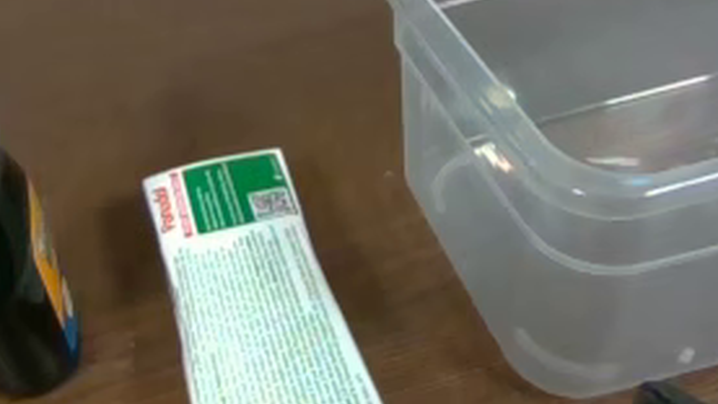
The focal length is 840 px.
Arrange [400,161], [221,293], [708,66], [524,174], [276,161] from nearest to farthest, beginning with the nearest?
1. [524,174]
2. [221,293]
3. [276,161]
4. [400,161]
5. [708,66]

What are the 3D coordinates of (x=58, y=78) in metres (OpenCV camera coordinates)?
(-0.142, -0.058, 0.380)

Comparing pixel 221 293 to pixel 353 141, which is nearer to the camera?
pixel 221 293

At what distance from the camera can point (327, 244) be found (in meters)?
0.308

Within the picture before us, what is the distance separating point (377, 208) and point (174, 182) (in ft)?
0.254

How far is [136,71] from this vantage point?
38.4cm

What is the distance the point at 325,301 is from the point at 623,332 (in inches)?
3.19

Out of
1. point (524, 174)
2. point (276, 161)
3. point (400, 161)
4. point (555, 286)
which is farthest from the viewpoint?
point (400, 161)

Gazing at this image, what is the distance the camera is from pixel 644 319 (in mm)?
239

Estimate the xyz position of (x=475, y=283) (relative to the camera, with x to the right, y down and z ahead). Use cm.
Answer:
(3.6, 2.6, 28.5)

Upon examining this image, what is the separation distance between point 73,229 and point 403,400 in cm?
14.0

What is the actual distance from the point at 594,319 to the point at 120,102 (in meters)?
0.226

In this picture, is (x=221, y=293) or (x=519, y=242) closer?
(x=519, y=242)

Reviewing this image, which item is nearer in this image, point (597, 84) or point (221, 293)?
point (221, 293)

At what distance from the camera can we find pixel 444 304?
0.291 meters

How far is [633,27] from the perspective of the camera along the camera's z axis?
1.085ft

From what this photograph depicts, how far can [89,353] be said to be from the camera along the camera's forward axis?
275 mm

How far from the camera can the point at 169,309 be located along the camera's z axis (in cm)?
28.7

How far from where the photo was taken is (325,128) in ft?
1.157

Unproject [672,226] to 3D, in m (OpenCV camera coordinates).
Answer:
(0.071, 0.005, 0.210)

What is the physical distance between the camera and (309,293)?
25.6cm

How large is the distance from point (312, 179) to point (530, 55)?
94 millimetres

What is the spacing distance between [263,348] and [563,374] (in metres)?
0.088
